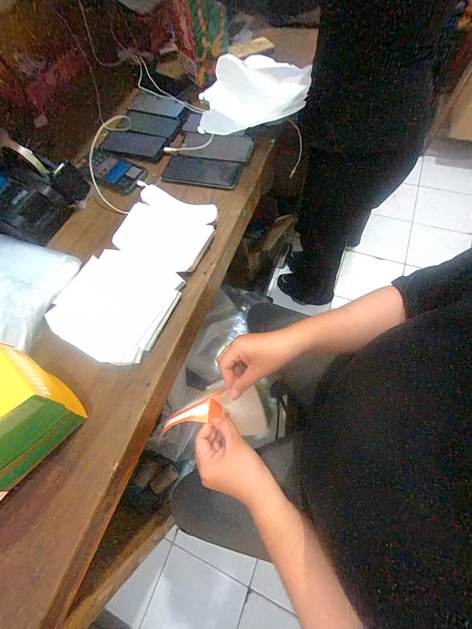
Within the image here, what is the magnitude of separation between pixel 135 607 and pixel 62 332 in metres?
1.03

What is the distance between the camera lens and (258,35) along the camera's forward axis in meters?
0.76

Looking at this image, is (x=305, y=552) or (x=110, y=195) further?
(x=110, y=195)

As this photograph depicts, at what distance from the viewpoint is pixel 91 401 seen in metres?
0.37

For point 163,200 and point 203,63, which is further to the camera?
point 203,63

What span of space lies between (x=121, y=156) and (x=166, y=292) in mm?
382

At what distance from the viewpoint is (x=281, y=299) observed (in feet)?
4.24

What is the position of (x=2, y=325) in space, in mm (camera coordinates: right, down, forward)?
(-346, 17, 374)

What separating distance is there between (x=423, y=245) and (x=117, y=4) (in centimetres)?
148.6

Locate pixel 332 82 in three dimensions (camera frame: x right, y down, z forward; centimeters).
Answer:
(17.9, -42.9, 46.6)

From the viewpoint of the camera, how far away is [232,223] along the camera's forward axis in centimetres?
49.6

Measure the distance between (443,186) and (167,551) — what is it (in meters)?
2.13

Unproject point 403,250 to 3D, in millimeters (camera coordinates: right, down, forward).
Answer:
(860, -329, 1290)

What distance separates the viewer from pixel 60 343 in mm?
410

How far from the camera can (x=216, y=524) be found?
56.2 centimetres

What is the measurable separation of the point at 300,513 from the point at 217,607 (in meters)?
0.93

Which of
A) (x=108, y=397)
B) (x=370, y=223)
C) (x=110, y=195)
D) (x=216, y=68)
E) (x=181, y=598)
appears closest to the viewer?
(x=108, y=397)

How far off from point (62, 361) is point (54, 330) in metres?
0.05

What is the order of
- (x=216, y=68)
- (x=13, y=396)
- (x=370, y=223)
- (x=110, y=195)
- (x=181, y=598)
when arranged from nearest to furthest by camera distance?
1. (x=13, y=396)
2. (x=110, y=195)
3. (x=216, y=68)
4. (x=181, y=598)
5. (x=370, y=223)

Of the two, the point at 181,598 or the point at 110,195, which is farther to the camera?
the point at 181,598

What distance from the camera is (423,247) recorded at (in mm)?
1295

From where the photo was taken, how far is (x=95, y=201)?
20.83 inches

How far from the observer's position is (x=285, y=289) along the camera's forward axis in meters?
1.29
